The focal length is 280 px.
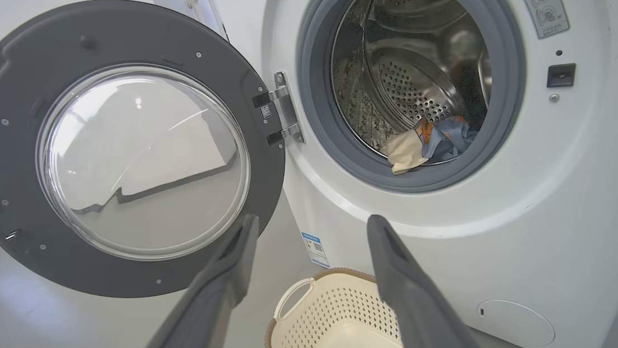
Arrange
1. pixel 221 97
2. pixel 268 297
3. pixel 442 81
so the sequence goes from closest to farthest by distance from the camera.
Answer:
pixel 221 97
pixel 442 81
pixel 268 297

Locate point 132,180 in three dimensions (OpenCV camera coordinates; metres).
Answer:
(-0.225, 0.008, 0.340)

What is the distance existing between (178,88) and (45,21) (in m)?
0.16

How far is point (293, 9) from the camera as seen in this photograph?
1.309 ft

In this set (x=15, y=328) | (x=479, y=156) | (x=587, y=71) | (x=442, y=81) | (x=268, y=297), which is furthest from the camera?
(x=15, y=328)

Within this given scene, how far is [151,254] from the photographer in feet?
1.15

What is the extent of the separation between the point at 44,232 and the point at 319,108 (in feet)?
1.45

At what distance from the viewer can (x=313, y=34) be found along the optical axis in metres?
0.40

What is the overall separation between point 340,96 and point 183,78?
287 millimetres

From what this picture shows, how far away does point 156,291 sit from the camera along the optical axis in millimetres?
437

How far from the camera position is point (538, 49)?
0.826 feet

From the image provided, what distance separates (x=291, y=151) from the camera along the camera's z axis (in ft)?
1.78

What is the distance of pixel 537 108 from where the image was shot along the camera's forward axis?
27.5cm

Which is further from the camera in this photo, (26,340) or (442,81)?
(26,340)

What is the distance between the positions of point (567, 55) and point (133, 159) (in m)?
0.48

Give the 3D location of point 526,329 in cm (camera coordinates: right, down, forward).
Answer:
(32.5, 23.3, 39.5)

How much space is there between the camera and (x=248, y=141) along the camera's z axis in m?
0.46

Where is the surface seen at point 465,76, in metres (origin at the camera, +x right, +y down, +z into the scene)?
(0.331, -0.206, 0.578)

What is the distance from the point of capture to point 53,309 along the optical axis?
86.9cm

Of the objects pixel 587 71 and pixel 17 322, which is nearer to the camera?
pixel 587 71

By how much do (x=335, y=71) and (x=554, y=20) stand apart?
31.7cm

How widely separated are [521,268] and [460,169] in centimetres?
15.0

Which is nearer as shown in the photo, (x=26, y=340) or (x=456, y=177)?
(x=456, y=177)
